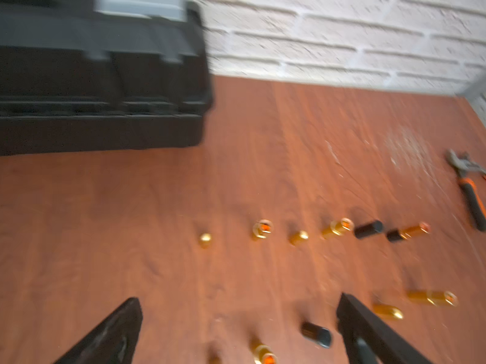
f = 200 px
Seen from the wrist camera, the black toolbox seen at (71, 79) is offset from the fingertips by 8 inches to the left.
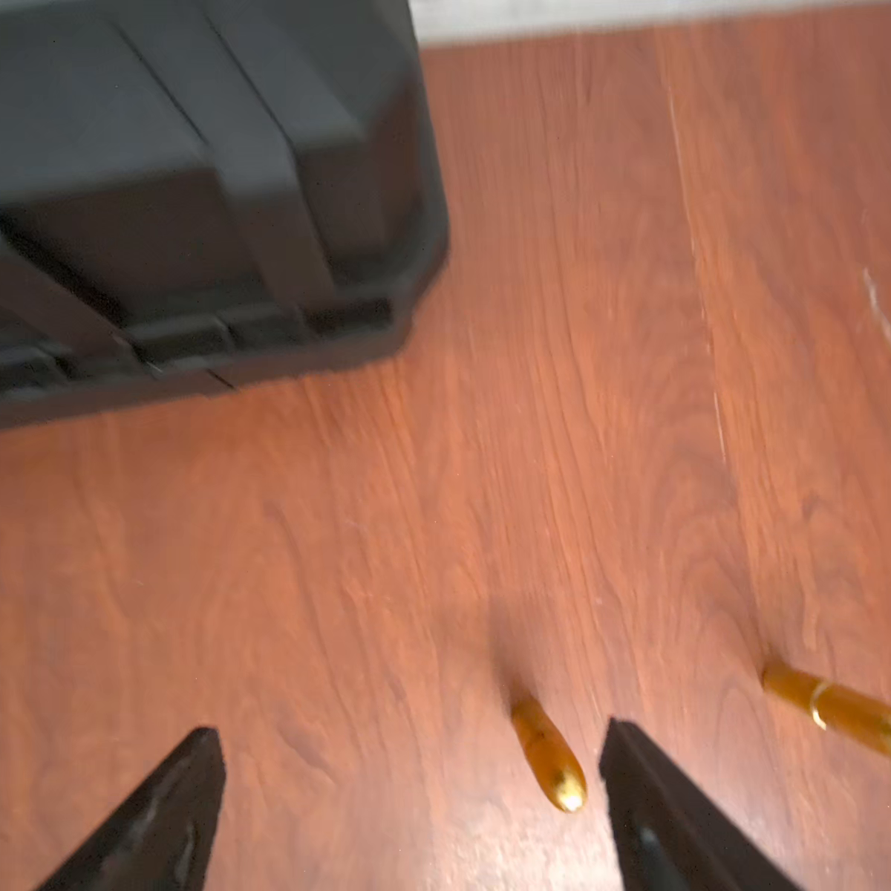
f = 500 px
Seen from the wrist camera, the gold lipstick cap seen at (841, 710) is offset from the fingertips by 7 inches to the right.
